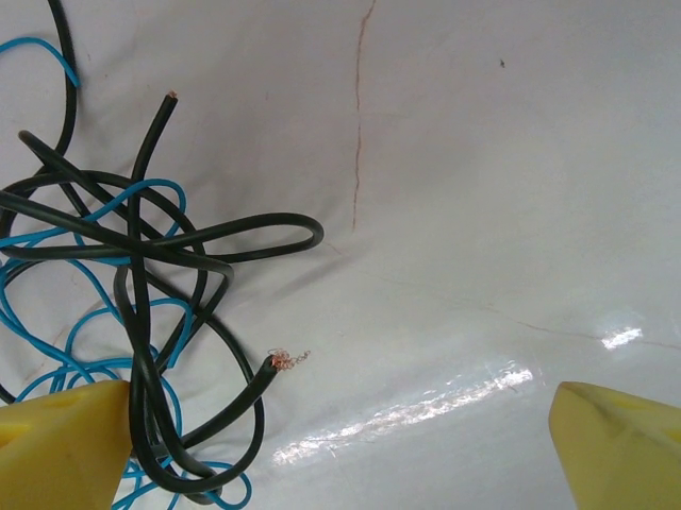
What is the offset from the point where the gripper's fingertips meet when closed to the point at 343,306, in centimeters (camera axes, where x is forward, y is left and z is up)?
(4.7, 0.0, 1.6)

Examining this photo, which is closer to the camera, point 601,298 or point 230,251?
point 601,298

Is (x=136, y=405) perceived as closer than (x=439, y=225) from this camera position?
Yes

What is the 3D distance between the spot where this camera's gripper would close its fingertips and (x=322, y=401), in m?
0.06

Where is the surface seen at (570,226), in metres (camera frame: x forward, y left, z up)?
(0.122, -0.068, 0.008)

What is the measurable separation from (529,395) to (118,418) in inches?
4.64

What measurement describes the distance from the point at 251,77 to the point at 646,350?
14.8 cm

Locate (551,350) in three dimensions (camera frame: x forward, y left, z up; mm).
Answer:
(130, -67, -30)

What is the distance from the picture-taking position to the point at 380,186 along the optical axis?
0.432 feet

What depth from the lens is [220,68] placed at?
0.444 ft

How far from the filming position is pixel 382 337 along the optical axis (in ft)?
0.46

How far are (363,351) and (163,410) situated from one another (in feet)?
0.23

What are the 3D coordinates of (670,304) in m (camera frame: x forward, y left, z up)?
(0.120, -0.097, -0.014)

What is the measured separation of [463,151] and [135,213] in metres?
0.09

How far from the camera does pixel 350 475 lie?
15.2 cm

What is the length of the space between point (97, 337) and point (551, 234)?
169 millimetres

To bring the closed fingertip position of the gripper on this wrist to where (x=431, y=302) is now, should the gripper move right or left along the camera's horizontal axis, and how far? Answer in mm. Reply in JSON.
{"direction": "right", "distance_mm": 29}

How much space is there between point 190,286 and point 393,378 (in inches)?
3.12

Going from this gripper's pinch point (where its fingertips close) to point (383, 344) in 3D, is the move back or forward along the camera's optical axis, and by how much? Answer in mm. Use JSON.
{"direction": "forward", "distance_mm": 47}

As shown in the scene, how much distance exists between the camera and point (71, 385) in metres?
0.17

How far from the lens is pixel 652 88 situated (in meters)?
0.11

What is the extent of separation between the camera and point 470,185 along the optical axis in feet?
0.41

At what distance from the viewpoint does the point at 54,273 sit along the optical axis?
16.4 cm

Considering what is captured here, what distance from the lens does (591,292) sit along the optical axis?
12.4 centimetres

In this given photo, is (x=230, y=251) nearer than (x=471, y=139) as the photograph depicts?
No

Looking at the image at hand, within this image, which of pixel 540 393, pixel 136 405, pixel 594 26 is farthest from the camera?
pixel 540 393

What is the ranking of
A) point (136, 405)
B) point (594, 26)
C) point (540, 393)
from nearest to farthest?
point (136, 405), point (594, 26), point (540, 393)
